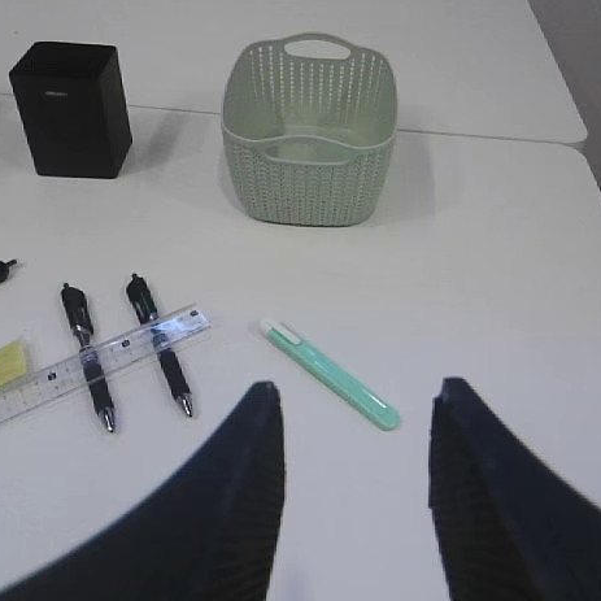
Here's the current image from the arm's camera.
After going 500 mm forward, am I still short of the mint-green utility knife @ (330, 374)?
Answer:
No
Lateral offset direction of the mint-green utility knife @ (330, 374) relative to the TCP: left or right?
Answer:
Left
